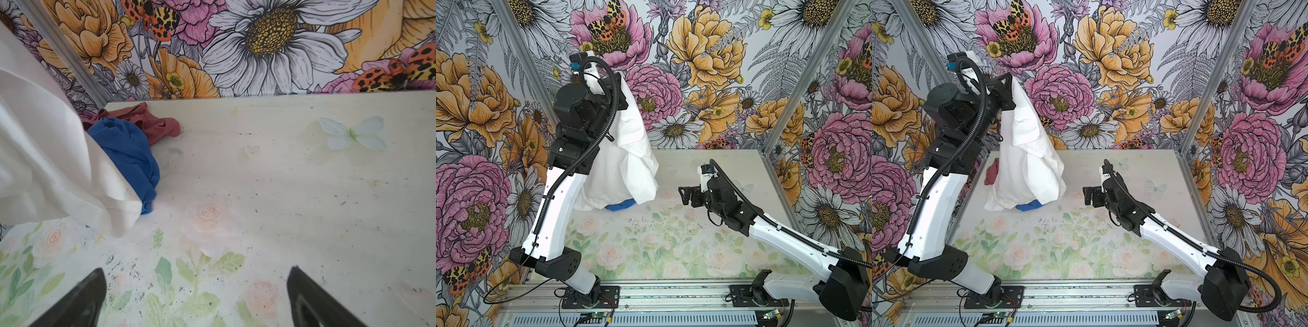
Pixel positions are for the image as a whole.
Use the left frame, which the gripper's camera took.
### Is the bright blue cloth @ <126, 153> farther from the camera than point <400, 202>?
yes

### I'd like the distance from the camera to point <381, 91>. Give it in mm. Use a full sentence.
Point <381, 91> sits 461 millimeters from the camera.

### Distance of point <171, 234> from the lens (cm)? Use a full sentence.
The camera is separated from point <171, 234> by 34.0 centimeters.

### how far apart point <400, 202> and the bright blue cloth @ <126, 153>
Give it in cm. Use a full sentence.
The straight-line distance between point <400, 202> and the bright blue cloth @ <126, 153> is 50.8 centimeters.

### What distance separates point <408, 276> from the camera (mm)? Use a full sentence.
Point <408, 276> appears at a camera distance of 257 millimeters.

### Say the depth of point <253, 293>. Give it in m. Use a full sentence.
In this image, the depth of point <253, 293> is roughly 0.269 meters.

